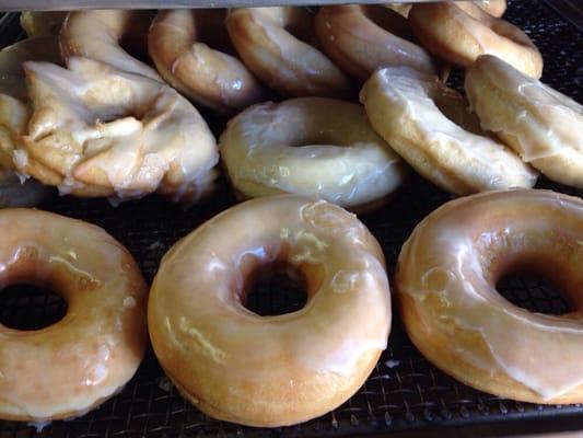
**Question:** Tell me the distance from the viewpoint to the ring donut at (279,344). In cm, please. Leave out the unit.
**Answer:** 33.0

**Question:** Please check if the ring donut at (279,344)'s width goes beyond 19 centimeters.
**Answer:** no

